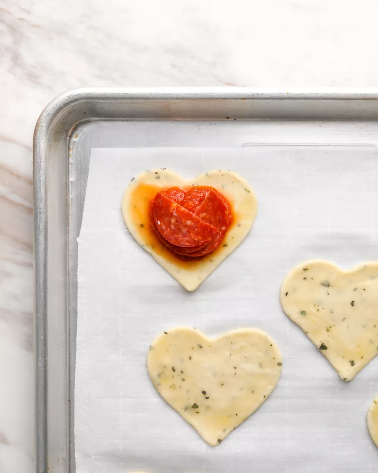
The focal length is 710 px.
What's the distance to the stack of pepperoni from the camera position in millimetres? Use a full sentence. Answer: The stack of pepperoni appears at a camera distance of 457 millimetres.
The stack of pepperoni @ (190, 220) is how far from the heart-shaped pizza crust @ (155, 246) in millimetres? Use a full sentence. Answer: The vector from the heart-shaped pizza crust @ (155, 246) to the stack of pepperoni @ (190, 220) has a length of 32 millimetres.
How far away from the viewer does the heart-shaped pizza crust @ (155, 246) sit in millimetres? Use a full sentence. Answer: The estimated depth of the heart-shaped pizza crust @ (155, 246) from the camera is 472 millimetres.
